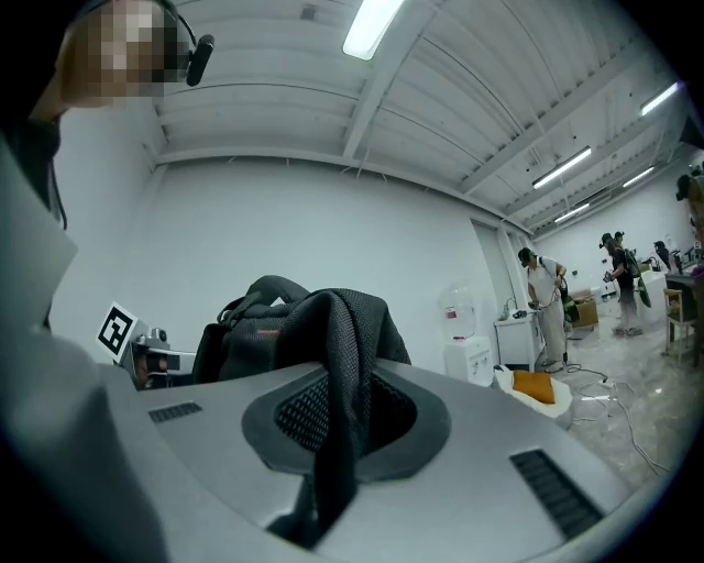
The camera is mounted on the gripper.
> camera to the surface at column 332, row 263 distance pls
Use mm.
Depth: 1298 mm.
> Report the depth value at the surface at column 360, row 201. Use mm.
Roughly 1585 mm from the viewpoint.
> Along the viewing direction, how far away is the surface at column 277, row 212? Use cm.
The depth is 126.2 cm.
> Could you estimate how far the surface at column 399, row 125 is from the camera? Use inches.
Maybe 50.2 in.
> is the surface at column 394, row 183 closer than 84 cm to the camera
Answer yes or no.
no
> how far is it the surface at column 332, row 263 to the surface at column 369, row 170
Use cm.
The distance is about 131.6 cm.
